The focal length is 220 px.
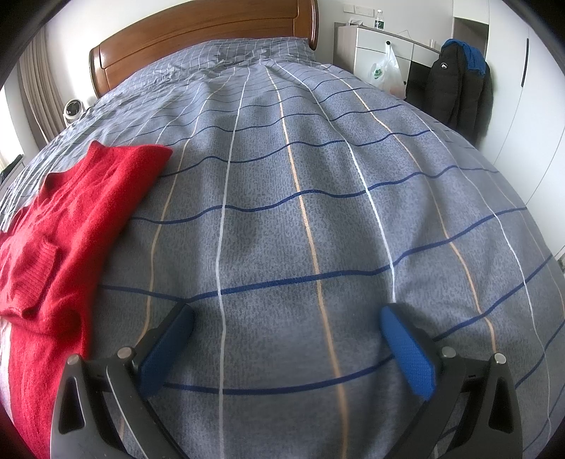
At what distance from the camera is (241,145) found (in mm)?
167

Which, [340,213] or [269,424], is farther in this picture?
[340,213]

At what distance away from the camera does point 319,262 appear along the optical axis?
104 millimetres

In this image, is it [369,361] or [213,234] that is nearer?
[369,361]

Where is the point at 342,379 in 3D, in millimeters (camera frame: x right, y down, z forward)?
(23, 55, 73)

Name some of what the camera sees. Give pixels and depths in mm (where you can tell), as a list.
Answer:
- black jacket (455,88)
- bedspread (317,211): 120 mm
- plastic bag (384,69): 864 mm

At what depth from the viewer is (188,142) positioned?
0.578 feet

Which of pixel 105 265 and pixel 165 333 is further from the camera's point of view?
pixel 105 265

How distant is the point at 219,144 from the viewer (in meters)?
0.169

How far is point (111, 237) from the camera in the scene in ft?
0.349

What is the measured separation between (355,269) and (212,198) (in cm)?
9.7

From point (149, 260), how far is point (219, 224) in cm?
4.7

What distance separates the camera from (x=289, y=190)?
0.432 feet

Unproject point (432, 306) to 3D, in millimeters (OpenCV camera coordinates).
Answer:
(71, 31, 84)

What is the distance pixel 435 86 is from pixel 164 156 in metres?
1.566

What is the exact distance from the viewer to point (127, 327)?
0.083 meters

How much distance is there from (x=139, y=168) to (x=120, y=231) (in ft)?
0.160

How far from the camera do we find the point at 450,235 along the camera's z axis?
0.340ft
